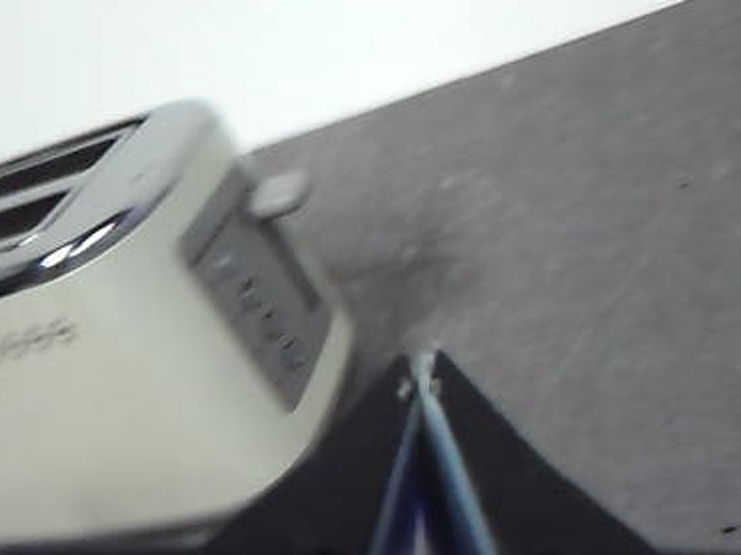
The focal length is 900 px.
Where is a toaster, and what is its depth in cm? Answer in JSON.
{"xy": [92, 340], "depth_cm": 38.3}
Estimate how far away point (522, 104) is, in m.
0.727
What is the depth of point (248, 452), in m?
0.425
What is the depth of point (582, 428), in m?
0.416
